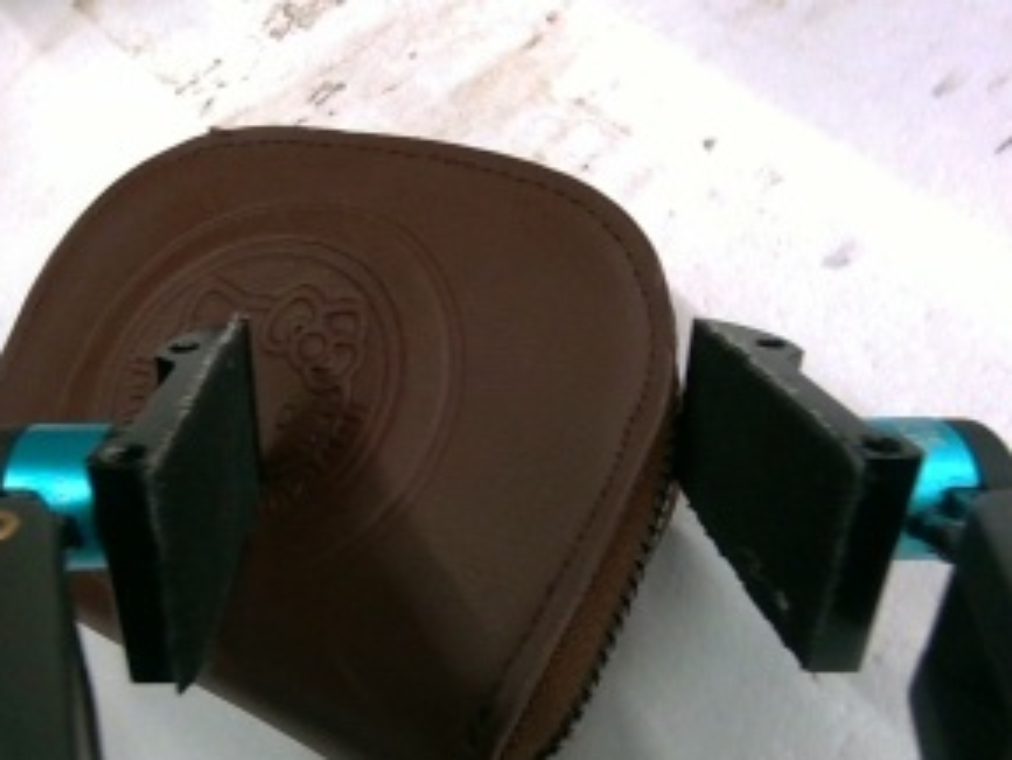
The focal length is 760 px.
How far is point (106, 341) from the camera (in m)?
0.110
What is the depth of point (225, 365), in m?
0.085
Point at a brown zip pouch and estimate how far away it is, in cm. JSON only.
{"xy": [439, 274], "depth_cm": 9.7}
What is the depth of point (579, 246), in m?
0.094
